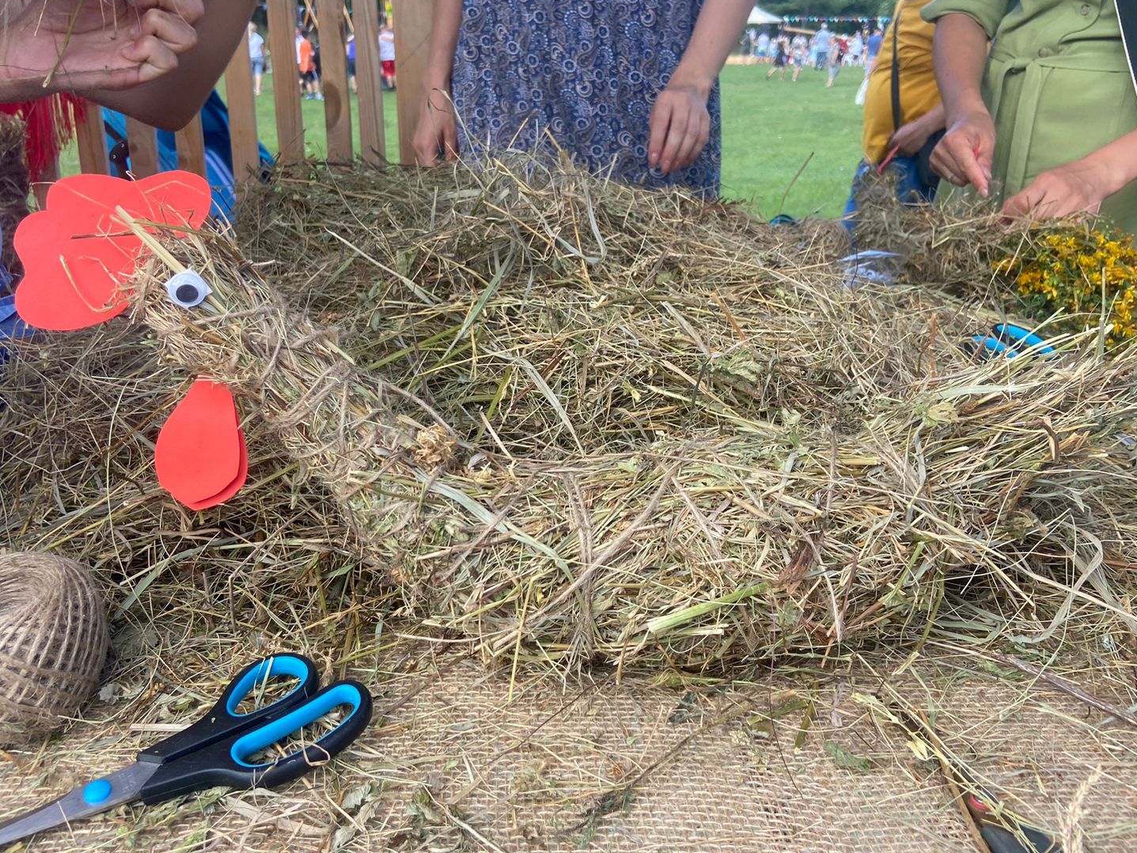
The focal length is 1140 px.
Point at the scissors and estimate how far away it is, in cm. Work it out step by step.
Pixel: (1008, 343)
Endpoints: (965, 344), (1056, 350)
Size in pixels = sqrt((1056 - 965)^2 + (350 - 344)^2) = 91 px
True size ≈ 9.7 cm
Depth = focal length * true size / size in pixels = 1140 * 9.7 / 91 = 121.5 cm
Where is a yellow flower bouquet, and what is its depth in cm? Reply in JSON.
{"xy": [1086, 281], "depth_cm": 130.3}
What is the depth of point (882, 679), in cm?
94.9
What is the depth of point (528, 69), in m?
1.873
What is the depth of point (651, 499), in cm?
91.2
